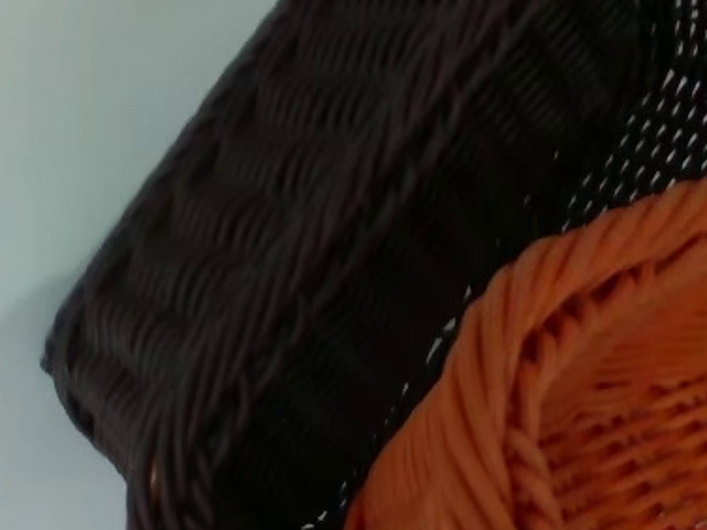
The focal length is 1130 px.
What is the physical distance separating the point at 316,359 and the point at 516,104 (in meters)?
0.11

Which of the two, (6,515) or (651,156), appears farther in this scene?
(651,156)

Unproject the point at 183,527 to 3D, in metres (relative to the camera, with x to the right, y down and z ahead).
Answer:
(-0.036, 0.055, 0.239)

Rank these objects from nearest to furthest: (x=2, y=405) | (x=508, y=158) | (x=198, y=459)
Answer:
(x=198, y=459) → (x=2, y=405) → (x=508, y=158)

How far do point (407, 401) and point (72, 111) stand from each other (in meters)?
0.17

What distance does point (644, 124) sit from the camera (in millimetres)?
421

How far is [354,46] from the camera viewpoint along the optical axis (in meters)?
0.29

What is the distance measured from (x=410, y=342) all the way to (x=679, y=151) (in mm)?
116

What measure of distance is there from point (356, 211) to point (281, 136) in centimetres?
5.4

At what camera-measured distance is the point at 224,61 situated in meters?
0.33

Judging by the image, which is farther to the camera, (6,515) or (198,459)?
(6,515)

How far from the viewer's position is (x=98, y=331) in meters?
0.29

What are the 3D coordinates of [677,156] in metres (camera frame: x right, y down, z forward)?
(0.113, -0.038, 0.411)

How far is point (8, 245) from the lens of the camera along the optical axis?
0.29 metres

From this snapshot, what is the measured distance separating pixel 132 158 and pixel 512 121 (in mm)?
148

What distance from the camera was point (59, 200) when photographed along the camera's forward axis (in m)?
0.30

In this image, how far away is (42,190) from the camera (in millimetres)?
297

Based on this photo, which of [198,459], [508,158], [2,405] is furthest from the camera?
[508,158]

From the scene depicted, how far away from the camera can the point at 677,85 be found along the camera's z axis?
1.366ft

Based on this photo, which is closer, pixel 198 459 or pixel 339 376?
pixel 198 459

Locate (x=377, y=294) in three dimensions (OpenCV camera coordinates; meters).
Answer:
(0.008, 0.010, 0.382)

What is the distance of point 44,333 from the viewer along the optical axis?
1.018 ft

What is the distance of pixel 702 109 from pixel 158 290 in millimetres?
222
